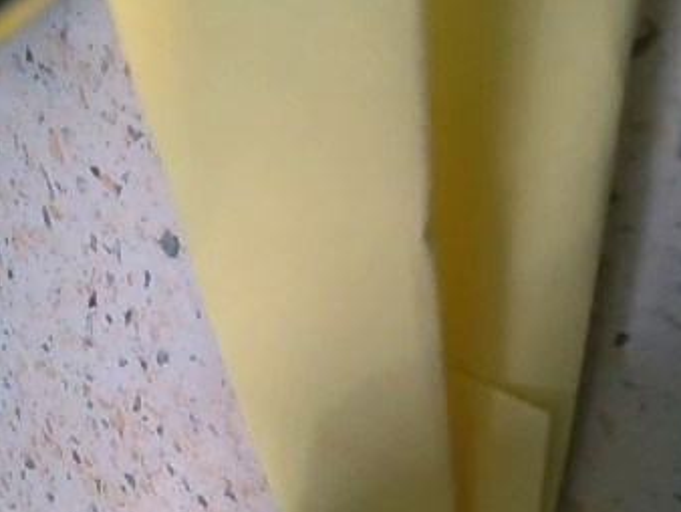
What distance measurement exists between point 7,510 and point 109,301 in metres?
0.08

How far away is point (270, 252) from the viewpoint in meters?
0.08

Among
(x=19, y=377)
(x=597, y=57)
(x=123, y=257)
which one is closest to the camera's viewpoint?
(x=597, y=57)

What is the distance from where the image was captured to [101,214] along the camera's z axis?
106 millimetres

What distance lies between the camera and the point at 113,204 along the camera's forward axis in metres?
0.10

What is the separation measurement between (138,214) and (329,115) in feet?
0.14

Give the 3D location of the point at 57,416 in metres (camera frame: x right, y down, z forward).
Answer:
(-0.048, 0.027, 0.129)

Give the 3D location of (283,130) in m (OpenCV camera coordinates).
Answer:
(-0.005, -0.011, 0.071)

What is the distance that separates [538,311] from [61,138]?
0.07 meters

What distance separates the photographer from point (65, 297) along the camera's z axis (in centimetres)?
11.8

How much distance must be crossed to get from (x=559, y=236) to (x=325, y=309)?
0.03 m

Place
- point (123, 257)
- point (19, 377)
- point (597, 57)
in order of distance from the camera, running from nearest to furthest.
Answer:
point (597, 57) → point (123, 257) → point (19, 377)

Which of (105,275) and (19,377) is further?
(19,377)

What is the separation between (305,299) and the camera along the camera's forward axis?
0.252 ft

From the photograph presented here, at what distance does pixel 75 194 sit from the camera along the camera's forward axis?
0.360ft

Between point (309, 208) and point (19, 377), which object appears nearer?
point (309, 208)

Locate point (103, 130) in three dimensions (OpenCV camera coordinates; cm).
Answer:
(-3.1, -1.6, 10.1)

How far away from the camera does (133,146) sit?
0.10 m

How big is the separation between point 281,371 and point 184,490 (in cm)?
3.5

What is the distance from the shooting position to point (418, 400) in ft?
0.23

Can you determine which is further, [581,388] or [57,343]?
[57,343]

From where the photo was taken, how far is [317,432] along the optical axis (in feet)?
0.27
